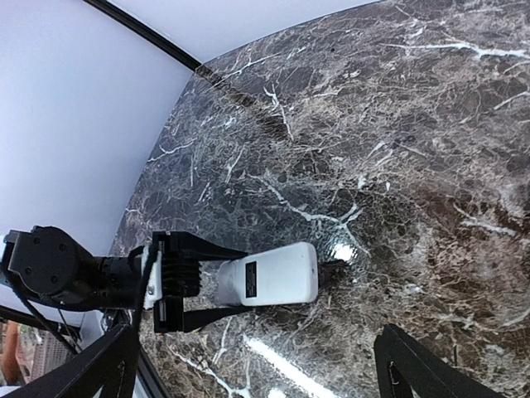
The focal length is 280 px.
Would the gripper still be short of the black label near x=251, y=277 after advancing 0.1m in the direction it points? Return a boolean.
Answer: true
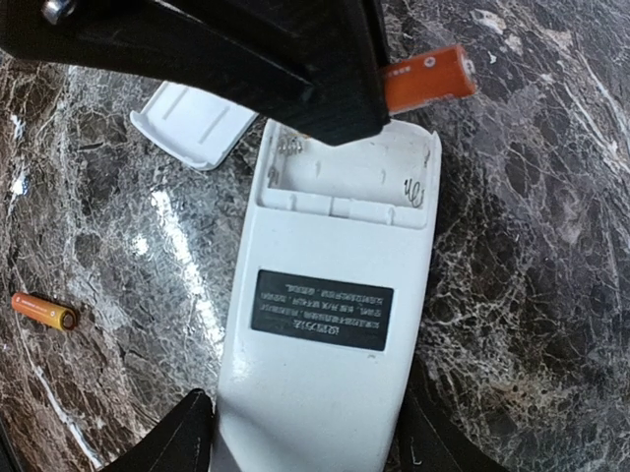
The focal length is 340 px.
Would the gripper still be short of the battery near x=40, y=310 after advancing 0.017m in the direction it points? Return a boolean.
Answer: true
